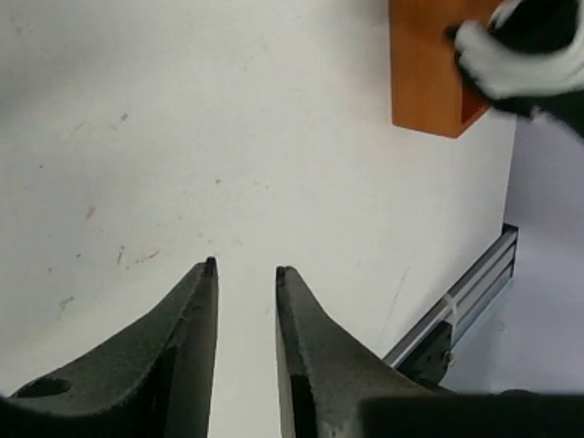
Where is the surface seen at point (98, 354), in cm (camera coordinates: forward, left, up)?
(8.8, 2.9, -2.0)

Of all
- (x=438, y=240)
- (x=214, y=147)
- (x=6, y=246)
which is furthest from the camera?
(x=438, y=240)

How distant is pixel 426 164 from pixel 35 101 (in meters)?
0.339

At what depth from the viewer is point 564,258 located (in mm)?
710

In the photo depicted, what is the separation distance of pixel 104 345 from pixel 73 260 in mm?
161

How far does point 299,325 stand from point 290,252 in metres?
0.264

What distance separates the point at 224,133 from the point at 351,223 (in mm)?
151

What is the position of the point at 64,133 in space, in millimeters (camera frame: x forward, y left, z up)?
(222, 86, 32)

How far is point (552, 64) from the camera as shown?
0.776 feet

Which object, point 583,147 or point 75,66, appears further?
point 583,147

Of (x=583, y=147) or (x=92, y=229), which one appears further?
(x=583, y=147)

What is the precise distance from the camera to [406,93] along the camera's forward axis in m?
0.401

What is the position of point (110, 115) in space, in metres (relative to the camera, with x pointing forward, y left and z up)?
(0.236, 0.073, 0.042)

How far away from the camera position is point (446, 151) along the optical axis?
50.9 centimetres

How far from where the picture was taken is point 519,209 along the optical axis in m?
0.719

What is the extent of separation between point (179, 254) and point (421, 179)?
258mm

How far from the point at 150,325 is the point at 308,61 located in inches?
9.92

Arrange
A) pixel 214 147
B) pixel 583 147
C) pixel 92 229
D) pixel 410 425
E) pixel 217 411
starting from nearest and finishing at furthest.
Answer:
pixel 410 425 < pixel 92 229 < pixel 214 147 < pixel 217 411 < pixel 583 147

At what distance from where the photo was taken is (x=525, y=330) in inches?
31.11

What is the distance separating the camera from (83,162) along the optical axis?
9.12 inches

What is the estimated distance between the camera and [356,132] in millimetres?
385

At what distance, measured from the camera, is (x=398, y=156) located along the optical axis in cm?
44.3
